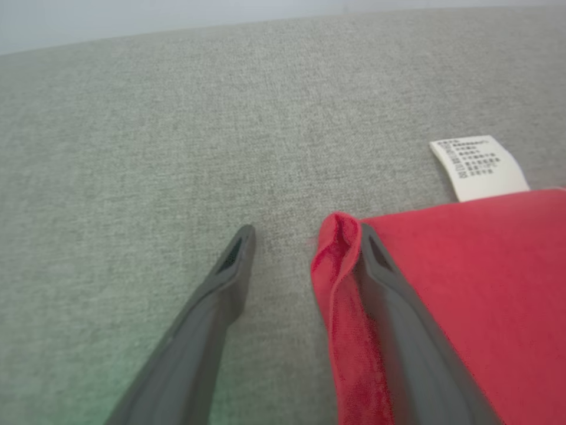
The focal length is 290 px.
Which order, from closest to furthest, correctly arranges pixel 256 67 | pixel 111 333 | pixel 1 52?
1. pixel 111 333
2. pixel 256 67
3. pixel 1 52

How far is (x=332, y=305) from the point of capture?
0.085 m

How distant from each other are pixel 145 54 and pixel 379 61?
0.119m

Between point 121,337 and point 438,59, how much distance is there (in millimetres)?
177

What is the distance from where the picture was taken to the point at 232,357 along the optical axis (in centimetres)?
8.1

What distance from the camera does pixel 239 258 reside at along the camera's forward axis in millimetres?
86

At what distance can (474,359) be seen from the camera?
0.245ft

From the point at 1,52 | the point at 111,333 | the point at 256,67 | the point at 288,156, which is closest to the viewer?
the point at 111,333

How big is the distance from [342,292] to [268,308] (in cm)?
2.4

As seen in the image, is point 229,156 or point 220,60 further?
point 220,60

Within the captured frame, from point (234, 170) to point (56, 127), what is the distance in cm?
8.7

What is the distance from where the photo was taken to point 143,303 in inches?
3.54

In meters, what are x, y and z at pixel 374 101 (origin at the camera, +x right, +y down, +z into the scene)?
(0.040, -0.048, 0.124)

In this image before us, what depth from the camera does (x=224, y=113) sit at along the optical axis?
0.125 m

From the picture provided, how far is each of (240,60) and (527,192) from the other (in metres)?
0.137

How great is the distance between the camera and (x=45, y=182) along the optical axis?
11.5 cm

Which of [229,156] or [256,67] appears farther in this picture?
[256,67]

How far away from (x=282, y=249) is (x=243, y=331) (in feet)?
0.091

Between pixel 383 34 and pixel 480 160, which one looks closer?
pixel 480 160

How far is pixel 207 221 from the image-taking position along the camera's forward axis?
0.101 m

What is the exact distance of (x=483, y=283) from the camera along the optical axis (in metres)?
0.085

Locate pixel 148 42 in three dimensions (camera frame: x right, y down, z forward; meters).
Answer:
(-0.071, -0.091, 0.158)

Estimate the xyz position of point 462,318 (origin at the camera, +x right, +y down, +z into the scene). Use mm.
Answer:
(54, 32, 80)
